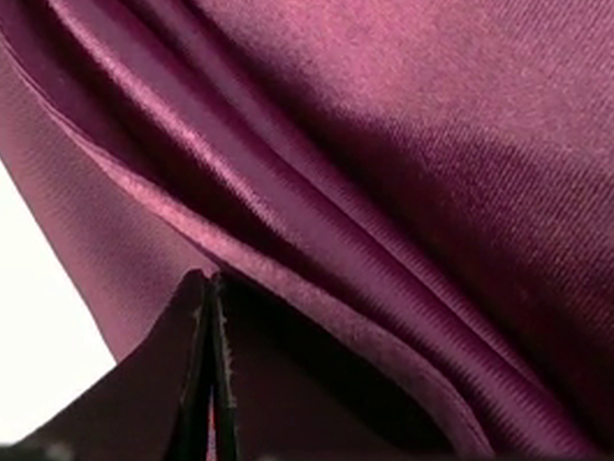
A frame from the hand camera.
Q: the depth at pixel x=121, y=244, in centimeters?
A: Approximately 16.3cm.
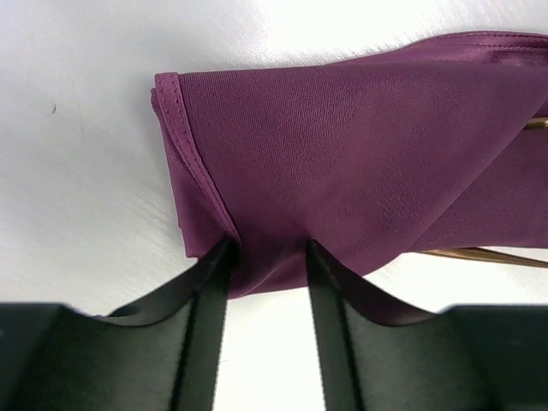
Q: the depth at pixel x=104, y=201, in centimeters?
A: Approximately 14.6cm.
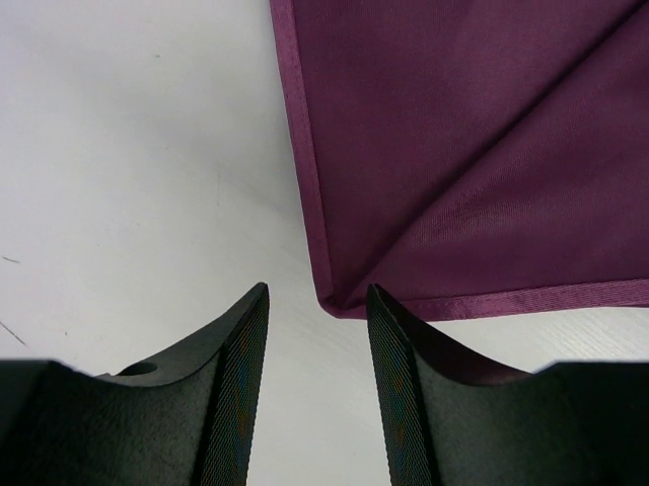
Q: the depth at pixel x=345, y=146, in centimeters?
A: Approximately 15.2cm.
